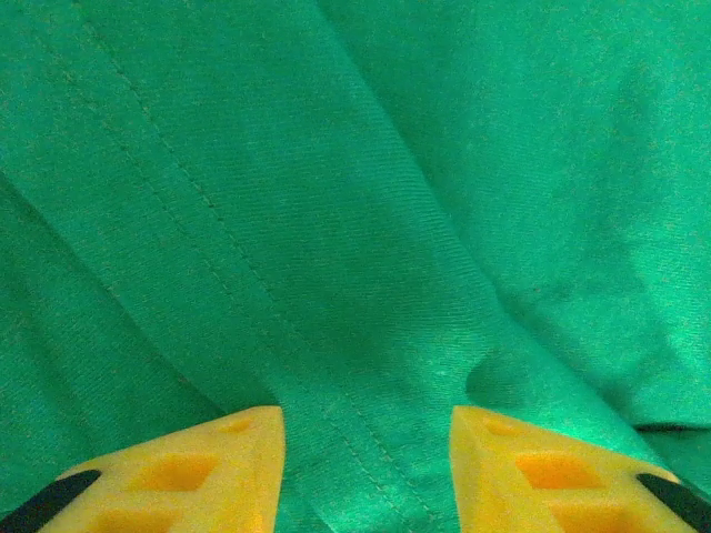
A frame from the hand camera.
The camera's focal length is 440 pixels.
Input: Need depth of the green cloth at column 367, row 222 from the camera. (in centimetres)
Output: 8.3cm
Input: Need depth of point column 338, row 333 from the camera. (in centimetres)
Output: 8.9cm
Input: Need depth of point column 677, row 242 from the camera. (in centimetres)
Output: 10.0cm
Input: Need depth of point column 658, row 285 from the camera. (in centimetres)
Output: 10.3cm
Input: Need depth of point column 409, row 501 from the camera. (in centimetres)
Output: 10.3cm
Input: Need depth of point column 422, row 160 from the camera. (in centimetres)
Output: 8.6cm
